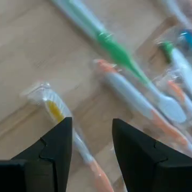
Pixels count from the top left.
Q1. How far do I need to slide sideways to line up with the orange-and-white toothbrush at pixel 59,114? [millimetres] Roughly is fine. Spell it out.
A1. Twenty-three millimetres left

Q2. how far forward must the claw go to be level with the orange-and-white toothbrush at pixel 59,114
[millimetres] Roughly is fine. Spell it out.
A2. Twenty-two millimetres

